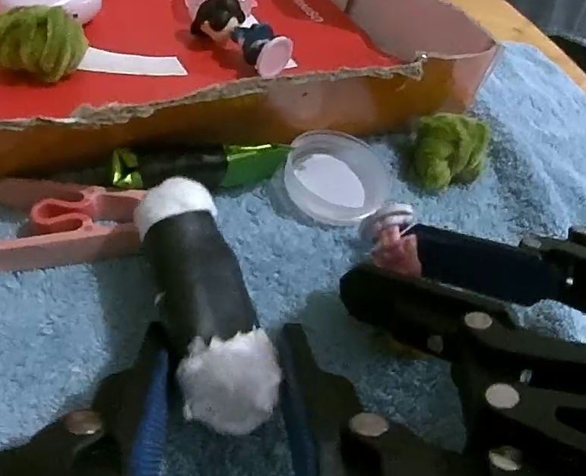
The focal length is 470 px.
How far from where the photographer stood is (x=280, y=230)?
0.527 ft

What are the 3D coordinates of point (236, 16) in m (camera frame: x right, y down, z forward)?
(-0.025, -0.106, 0.205)

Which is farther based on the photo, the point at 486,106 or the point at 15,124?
the point at 486,106

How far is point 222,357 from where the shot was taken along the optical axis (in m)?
0.097

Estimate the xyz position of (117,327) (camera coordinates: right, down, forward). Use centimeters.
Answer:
(-4.9, 2.6, 12.3)

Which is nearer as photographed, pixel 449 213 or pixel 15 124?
pixel 15 124

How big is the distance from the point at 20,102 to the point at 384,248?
0.484ft

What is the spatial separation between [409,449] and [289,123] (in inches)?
4.47

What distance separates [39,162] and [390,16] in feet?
0.706

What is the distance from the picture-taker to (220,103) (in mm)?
126

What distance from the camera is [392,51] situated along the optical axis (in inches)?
10.07

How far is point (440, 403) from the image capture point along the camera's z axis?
13.8 cm

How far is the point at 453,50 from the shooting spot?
215 mm

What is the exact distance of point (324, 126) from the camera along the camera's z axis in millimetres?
172

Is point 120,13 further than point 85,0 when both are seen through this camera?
Yes

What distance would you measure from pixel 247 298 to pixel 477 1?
472 mm

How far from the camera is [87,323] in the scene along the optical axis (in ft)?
0.395

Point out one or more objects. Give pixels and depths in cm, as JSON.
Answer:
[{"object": "black roll", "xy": [198, 273], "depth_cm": 10.9}]
